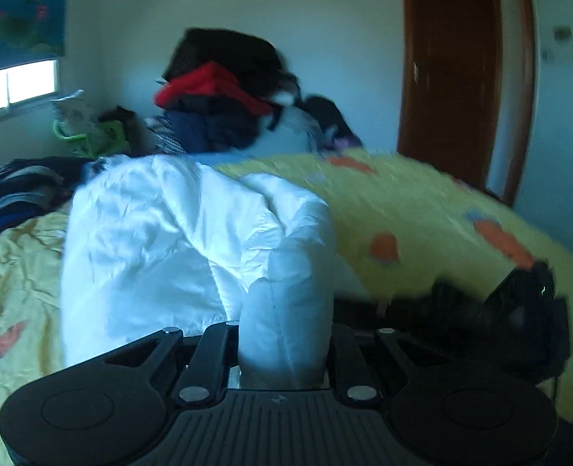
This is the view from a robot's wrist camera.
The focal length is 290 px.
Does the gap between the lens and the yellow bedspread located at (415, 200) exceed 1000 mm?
No.

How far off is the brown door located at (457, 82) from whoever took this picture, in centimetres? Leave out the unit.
171.7

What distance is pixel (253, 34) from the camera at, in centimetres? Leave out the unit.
178.6

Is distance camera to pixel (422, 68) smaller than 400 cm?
Yes.

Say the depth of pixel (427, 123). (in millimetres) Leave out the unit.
1944

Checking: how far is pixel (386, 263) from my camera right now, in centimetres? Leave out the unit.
39.1

